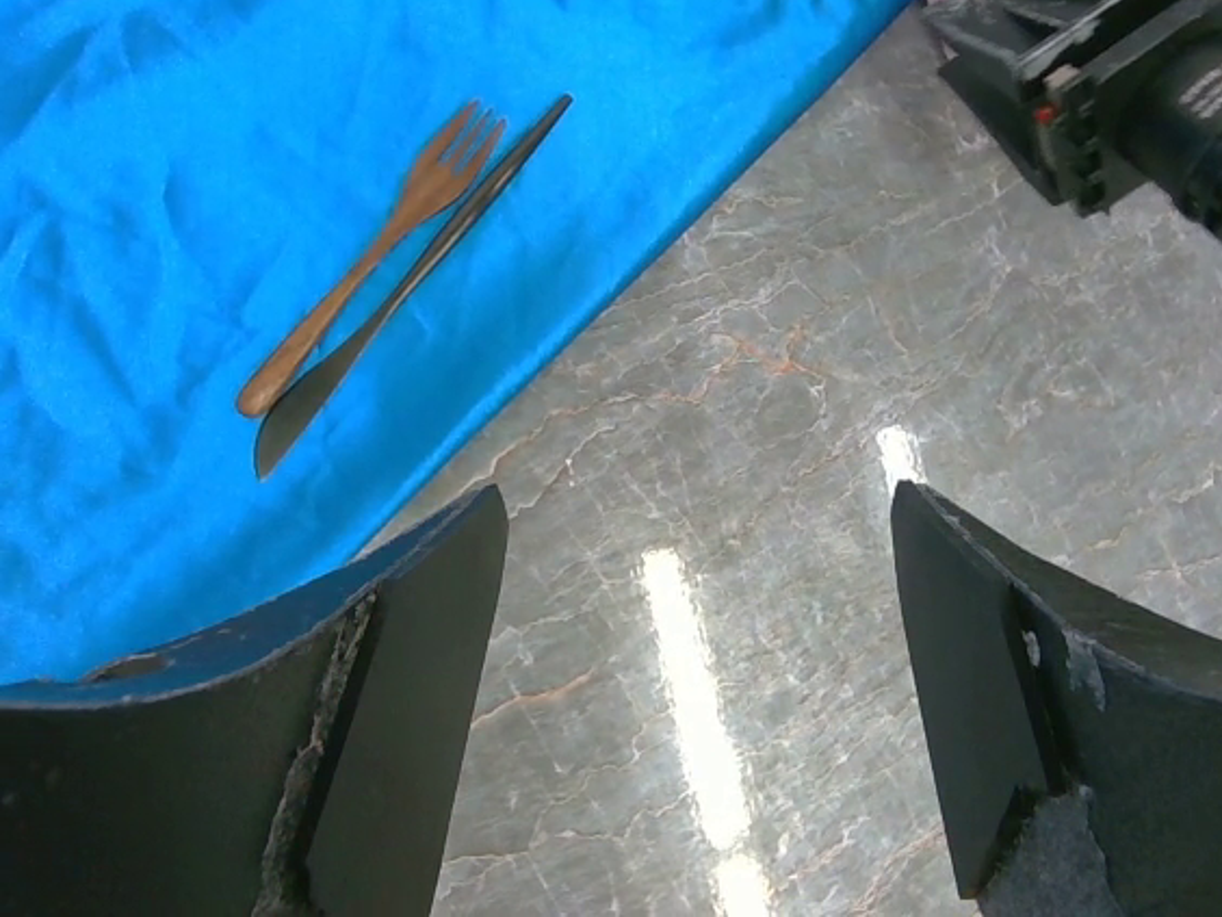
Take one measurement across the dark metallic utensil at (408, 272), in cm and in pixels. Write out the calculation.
Physical size ≈ 17.4 cm
Endpoints: (253, 460), (516, 143)
Size in pixels = sqrt((516 - 253)^2 + (460 - 143)^2) = 412 px
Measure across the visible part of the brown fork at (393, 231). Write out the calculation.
Physical size ≈ 16.5 cm
Endpoints: (242, 413), (490, 115)
Size in pixels = sqrt((490 - 242)^2 + (413 - 115)^2) = 388 px
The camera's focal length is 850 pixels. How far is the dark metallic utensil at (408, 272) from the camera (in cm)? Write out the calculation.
Distance from the camera = focal length * physical size / size in pixels = 850 * 17.4 / 412 = 35.9 cm
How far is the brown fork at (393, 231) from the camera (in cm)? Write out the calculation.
Distance from the camera = focal length * physical size / size in pixels = 850 * 16.5 / 388 = 36.1 cm
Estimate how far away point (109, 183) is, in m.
0.323
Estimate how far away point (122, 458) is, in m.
0.311
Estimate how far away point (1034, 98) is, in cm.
31.6
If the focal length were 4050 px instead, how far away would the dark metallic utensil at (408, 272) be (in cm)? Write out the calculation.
Distance from the camera = focal length * physical size / size in pixels = 4050 * 17.4 / 412 = 171.0 cm
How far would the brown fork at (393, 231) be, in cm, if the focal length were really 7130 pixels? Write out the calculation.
Distance from the camera = focal length * physical size / size in pixels = 7130 * 16.5 / 388 = 303.2 cm
